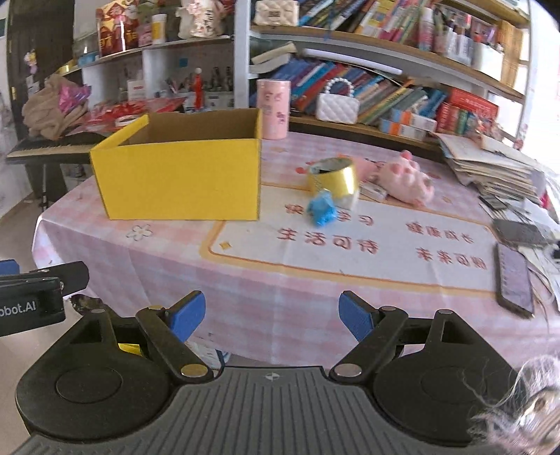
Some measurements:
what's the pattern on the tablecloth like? it has rows of small floral-looking motifs on a pale background.
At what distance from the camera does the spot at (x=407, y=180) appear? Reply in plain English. Maybe 40.4 cm.
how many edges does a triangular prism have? a triangular prism has nine edges.
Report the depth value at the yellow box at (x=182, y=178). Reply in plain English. Roughly 32.5 cm from the viewpoint.
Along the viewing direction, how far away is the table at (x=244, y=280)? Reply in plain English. The depth is 28.6 cm.
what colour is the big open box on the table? the big open box is yellow.
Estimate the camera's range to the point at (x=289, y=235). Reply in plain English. I'd say 35.0 cm.
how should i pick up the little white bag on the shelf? lift it gently by its handle and keep it clear of the books next to it.
